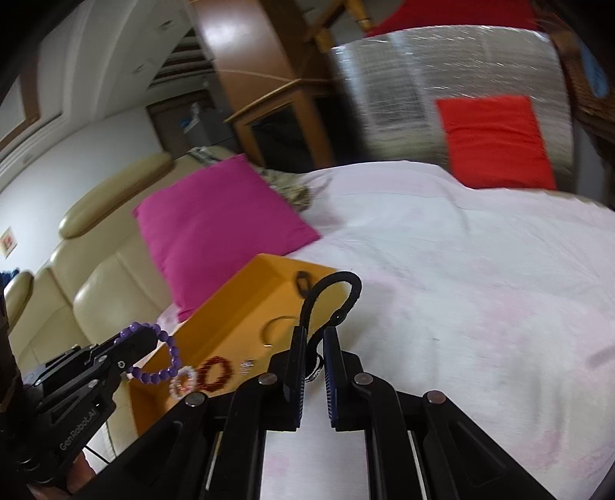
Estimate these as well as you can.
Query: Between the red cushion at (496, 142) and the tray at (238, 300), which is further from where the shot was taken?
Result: It would be the red cushion.
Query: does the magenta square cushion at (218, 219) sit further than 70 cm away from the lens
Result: nope
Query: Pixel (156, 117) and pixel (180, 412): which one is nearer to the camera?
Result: Pixel (180, 412) is closest.
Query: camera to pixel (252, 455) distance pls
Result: It's 4.6 cm away.
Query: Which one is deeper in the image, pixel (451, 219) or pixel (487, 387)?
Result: It would be pixel (451, 219).
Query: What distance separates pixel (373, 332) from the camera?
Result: It's 29.3 cm away.
